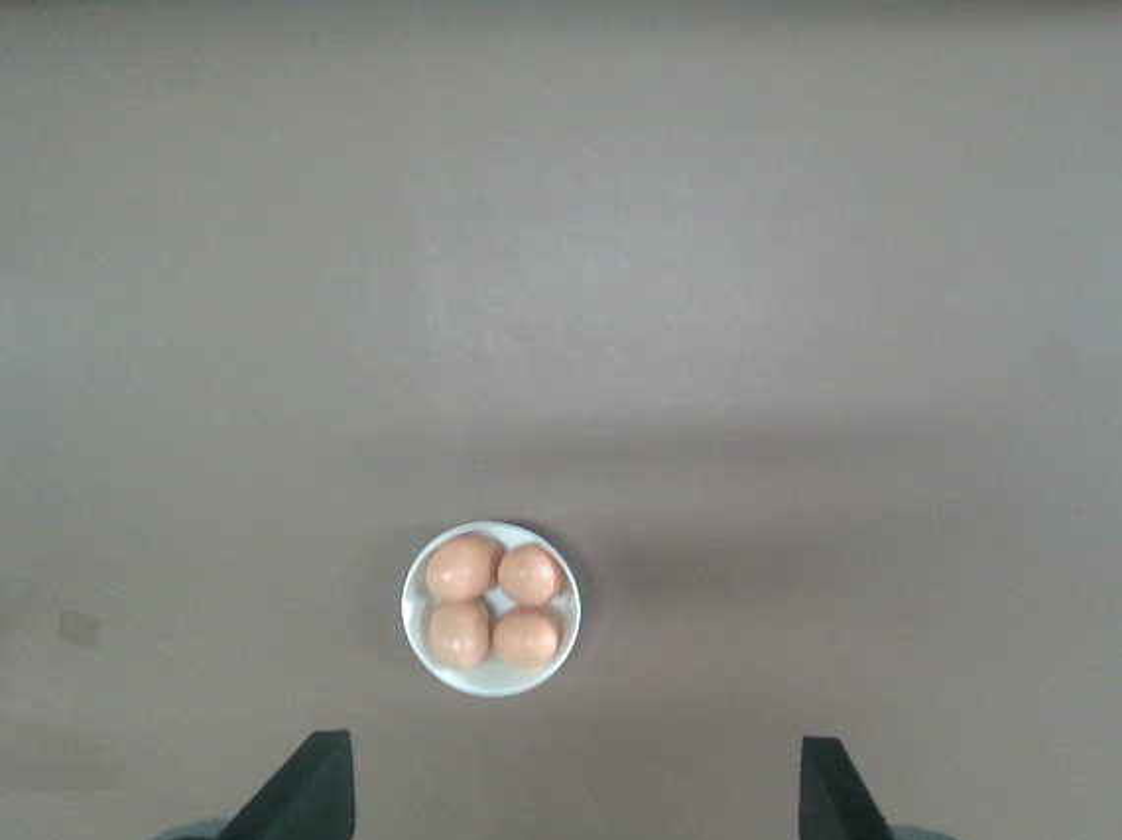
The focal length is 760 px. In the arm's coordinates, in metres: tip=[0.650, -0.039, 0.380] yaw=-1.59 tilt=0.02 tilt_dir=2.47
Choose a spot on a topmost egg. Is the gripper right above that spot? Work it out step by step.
Topmost egg: pixel (461, 569)
Going straight down, the gripper lands at: (619, 490)
Gap right in the image ≈ -0.104 m
Gap up in the image ≈ -0.044 m
Image right, in the arm's axes = (cos(yaw), sin(yaw)) = (cos(-1.59), sin(-1.59)) = (-0.019, -1.000)
Image up, in the arm's axes = (-sin(yaw), cos(yaw)) = (1.000, -0.019)
Move = gap right × image right + gap up × image up = -0.104 × (-0.019, -1.000) + (-0.044) × (1.000, -0.019) = (-0.042, 0.105) m
Goal = tip + move = (0.650, -0.039) + (-0.042, 0.105) = (0.608, 0.066) m
Distance to move = √((-0.042)² + 0.105²) = 0.113 m
Lined up (within 0.02 m)? 0.113 ≥ 0.02, so no
